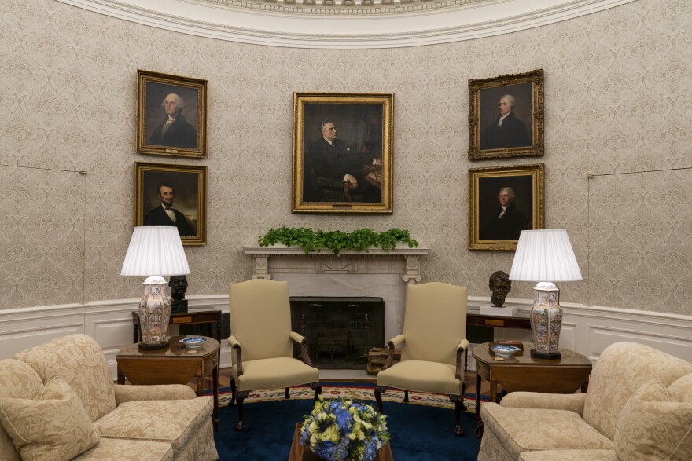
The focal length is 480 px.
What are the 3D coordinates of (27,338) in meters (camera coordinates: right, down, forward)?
(-3.31, 1.12, 4.95)

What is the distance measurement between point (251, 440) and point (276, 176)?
3503 mm

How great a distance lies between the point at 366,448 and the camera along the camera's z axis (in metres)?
2.28

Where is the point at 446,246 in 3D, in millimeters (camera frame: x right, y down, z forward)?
(1301, 204, 6172)

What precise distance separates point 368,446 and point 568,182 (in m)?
4.42

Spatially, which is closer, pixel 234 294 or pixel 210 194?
pixel 234 294

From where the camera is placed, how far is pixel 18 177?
4957 mm

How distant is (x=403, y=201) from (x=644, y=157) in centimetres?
274

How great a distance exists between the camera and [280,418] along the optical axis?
168 inches

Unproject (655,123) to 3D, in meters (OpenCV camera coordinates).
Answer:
(3.27, -1.13, 5.02)

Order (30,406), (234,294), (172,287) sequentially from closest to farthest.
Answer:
(30,406) < (234,294) < (172,287)

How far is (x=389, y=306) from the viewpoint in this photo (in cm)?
612

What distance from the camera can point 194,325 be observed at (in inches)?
232

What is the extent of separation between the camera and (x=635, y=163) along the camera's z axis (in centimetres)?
513

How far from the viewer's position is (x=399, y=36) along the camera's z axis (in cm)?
631

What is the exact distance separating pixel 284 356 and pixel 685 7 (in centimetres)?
539

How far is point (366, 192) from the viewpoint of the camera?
248 inches

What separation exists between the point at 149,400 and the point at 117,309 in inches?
107

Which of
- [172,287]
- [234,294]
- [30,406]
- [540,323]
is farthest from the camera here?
[172,287]

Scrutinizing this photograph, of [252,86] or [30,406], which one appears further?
[252,86]

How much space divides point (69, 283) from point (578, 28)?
6461 millimetres

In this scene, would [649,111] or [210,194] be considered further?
[210,194]

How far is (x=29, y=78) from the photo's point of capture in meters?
5.04
